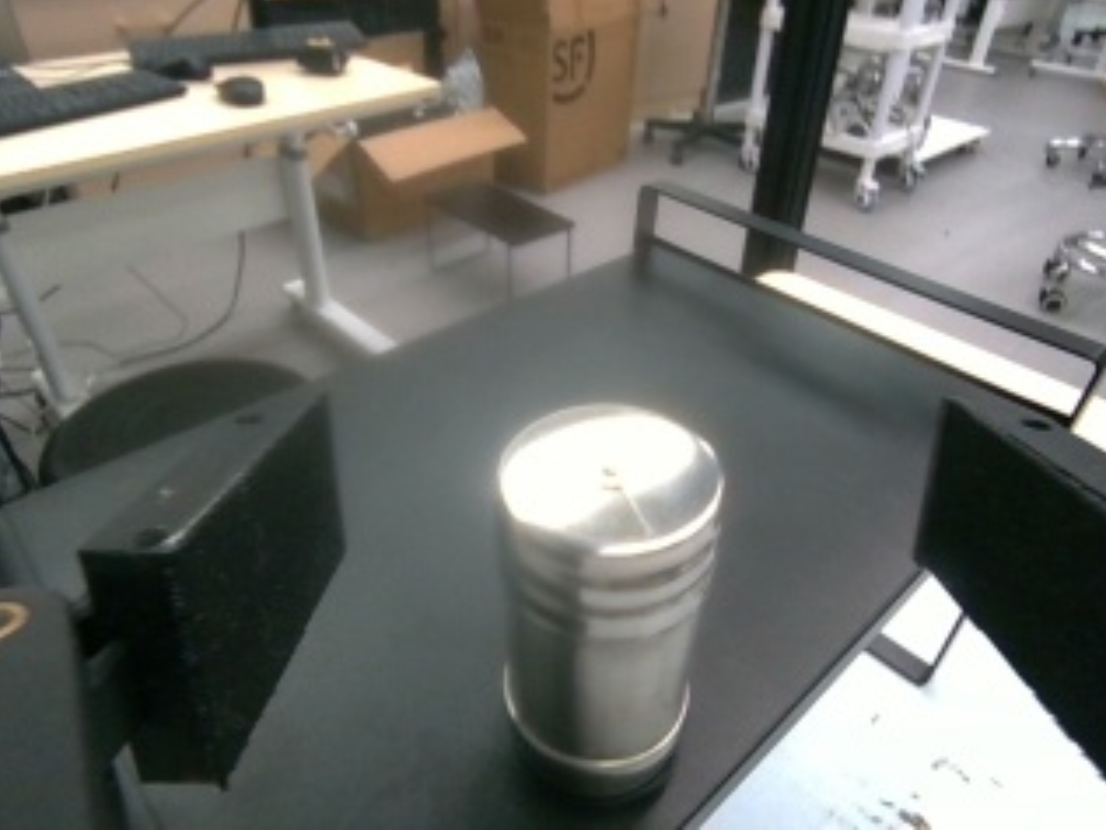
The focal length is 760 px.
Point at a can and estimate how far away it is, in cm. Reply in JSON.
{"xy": [610, 597], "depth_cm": 12.4}
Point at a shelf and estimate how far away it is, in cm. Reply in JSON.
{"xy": [806, 358], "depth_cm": 30.9}
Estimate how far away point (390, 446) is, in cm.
25.9
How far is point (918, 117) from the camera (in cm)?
265.9
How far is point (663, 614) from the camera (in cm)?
13.0
